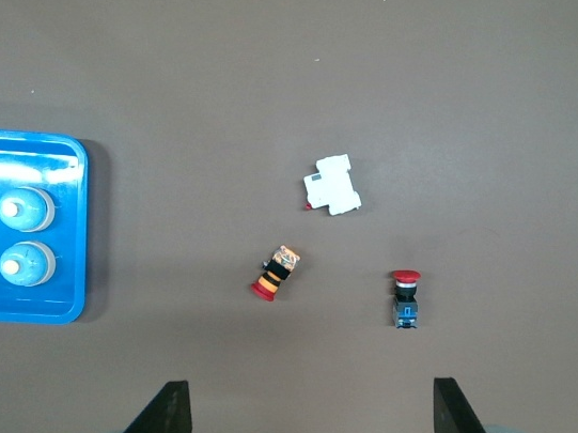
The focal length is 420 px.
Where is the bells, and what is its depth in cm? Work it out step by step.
Location: (21, 209)
Opposite edges: (26, 187), (26, 231)
Span in the image = 231 - 187 = 44 px
Real span ~ 6.0 cm
Depth = focal length * real span / span in the image = 420 * 6.0 / 44 = 57.3 cm
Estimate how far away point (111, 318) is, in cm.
60.6
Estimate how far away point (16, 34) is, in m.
0.572
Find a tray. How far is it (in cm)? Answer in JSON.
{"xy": [78, 234], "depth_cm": 56.4}
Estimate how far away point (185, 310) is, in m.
0.607
